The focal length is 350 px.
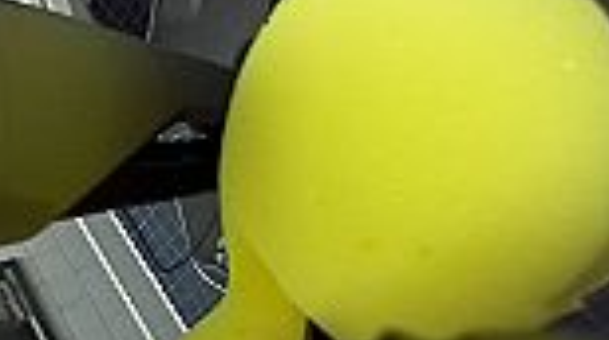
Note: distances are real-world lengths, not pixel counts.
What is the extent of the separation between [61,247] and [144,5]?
73.6 cm

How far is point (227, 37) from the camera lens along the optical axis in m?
0.49

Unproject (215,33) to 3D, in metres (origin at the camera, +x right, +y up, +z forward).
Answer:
(-0.130, 0.200, 0.498)

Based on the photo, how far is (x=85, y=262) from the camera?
3.212ft

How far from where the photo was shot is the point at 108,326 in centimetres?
90.6

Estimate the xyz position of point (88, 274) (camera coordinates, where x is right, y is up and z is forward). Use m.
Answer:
(-0.628, -0.306, 0.963)

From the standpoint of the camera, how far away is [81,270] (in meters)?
0.96

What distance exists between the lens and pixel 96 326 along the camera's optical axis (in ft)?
2.92

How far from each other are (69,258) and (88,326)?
0.21 m

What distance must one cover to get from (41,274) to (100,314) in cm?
19.5

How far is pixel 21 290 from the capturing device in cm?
84.5

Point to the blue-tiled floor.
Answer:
(172,235)

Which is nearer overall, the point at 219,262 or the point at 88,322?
the point at 219,262

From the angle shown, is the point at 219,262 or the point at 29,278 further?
the point at 29,278

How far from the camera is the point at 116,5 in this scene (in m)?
0.98

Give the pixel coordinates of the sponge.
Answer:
(425, 152)

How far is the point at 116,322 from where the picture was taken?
0.92 meters

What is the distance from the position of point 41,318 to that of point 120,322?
0.19m
